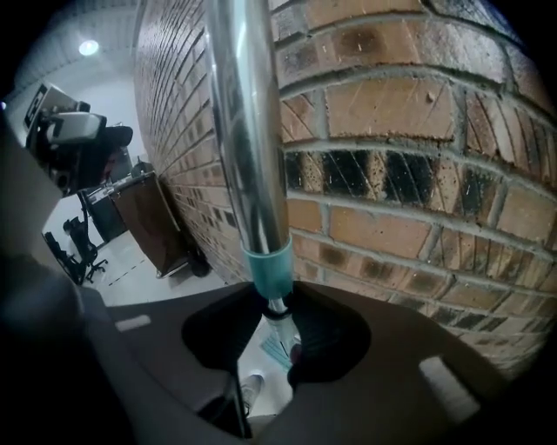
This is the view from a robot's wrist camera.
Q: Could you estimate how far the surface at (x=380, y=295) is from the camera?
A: around 15.8 cm
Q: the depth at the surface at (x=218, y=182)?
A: around 30.2 cm
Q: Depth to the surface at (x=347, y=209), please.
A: around 14.0 cm
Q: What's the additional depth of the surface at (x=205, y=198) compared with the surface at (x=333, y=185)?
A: around 27.9 cm
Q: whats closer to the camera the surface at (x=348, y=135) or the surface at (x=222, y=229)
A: the surface at (x=348, y=135)
